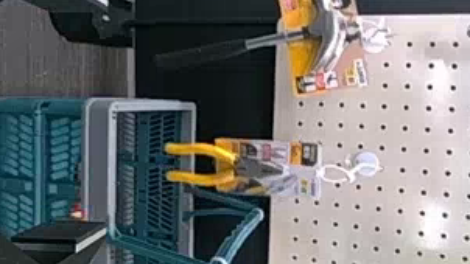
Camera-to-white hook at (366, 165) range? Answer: 472 mm
